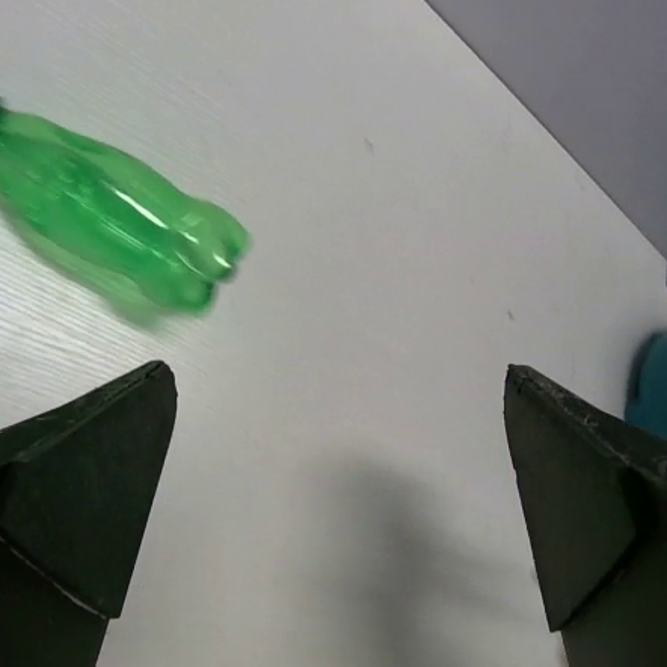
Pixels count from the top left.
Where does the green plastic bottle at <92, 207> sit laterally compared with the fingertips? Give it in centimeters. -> I'd say 12.7cm left.
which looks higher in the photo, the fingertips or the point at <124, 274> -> In the photo, the point at <124, 274> appears higher than the fingertips.
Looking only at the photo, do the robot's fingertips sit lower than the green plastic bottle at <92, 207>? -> Yes.
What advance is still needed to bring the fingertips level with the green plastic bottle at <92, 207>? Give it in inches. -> Around 5.6in forward.
